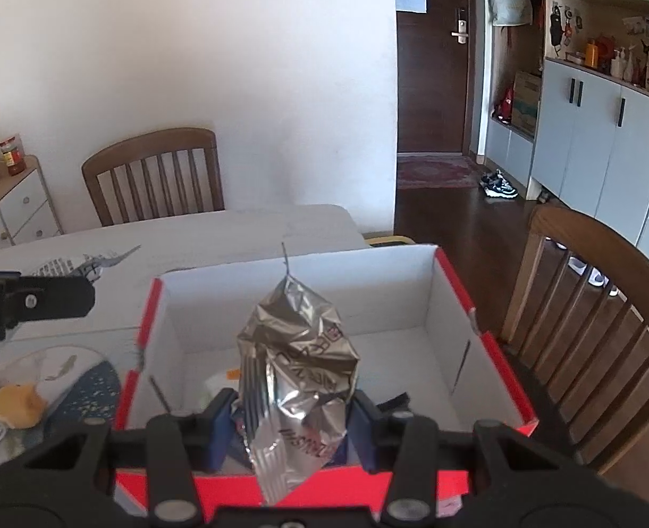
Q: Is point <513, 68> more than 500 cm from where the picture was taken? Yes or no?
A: no
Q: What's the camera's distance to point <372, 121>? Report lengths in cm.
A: 128.7 cm.
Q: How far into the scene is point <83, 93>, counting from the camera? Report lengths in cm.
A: The depth is 105.7 cm.
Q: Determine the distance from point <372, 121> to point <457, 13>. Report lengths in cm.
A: The distance is about 201.9 cm.
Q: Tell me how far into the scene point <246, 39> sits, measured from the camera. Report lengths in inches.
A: The depth is 42.3 in.
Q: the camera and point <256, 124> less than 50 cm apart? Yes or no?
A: no
